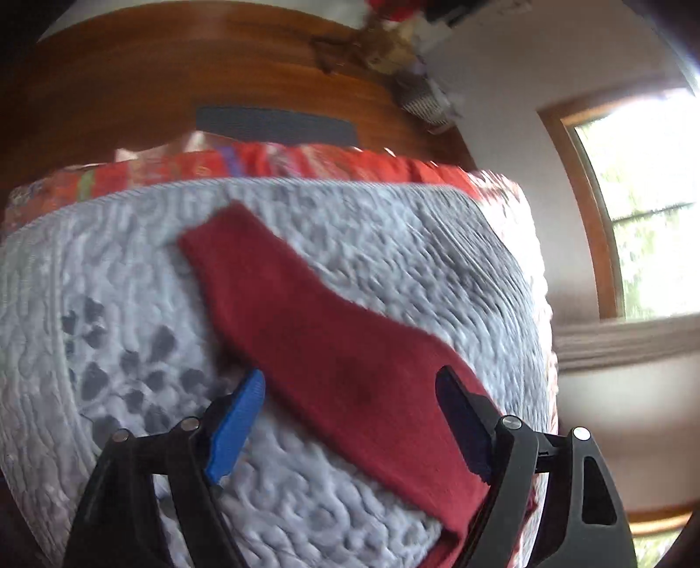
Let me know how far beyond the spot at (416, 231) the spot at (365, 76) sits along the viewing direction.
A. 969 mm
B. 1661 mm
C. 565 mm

A.

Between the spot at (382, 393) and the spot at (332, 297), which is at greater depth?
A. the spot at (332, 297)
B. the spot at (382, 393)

A.

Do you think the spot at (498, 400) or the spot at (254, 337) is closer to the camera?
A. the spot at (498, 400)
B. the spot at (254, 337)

B.

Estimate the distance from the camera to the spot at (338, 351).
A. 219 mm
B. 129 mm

A.

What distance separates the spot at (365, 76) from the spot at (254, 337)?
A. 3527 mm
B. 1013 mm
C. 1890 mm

C.

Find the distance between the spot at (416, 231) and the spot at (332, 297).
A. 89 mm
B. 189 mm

B.

